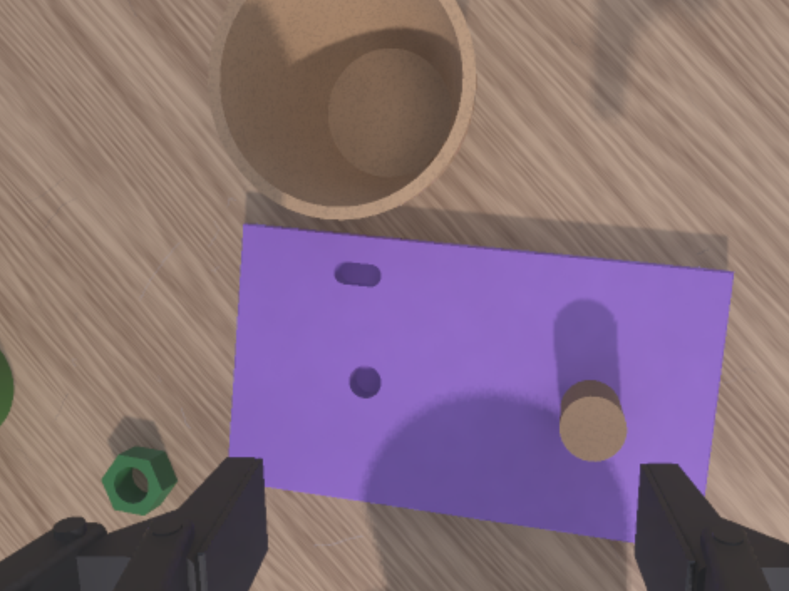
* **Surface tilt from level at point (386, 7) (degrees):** 77
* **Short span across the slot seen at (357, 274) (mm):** 7
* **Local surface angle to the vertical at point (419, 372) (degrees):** 90
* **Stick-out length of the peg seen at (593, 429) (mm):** 21
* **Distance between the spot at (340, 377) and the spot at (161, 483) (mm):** 73
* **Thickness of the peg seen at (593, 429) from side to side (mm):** 18
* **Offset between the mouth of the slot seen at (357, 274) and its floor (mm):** 8
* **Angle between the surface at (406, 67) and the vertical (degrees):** 90
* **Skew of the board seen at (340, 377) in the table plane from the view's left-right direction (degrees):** 5
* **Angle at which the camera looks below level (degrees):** 75
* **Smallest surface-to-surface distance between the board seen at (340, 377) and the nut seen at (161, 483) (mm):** 23
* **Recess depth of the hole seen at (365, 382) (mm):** 8
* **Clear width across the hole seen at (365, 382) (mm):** 10
